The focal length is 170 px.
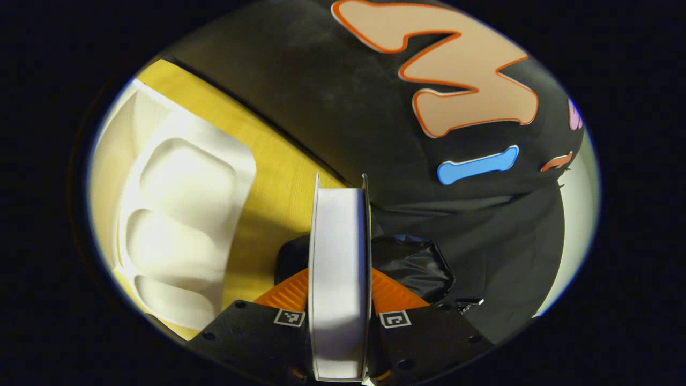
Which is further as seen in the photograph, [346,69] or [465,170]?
[465,170]

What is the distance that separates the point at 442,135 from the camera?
286 mm

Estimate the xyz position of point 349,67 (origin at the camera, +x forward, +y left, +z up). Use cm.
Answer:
(16.7, -0.7, 19.6)

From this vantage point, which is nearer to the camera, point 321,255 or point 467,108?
point 321,255

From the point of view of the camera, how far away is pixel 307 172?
48.7 cm

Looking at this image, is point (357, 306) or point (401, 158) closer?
point (357, 306)

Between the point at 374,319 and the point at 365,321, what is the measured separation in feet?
0.05

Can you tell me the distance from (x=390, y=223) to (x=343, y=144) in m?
0.60

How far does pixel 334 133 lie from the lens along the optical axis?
32.7 centimetres

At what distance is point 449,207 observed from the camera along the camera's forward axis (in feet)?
2.17

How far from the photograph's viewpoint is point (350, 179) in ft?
1.78

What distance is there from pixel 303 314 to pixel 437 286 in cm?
31.7

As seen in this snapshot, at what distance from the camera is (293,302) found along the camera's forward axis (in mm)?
84

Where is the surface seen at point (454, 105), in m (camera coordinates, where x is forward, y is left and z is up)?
(0.196, -0.177, 0.166)

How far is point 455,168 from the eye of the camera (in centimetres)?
39.7

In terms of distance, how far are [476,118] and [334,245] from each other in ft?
1.08

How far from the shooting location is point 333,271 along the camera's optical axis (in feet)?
0.34
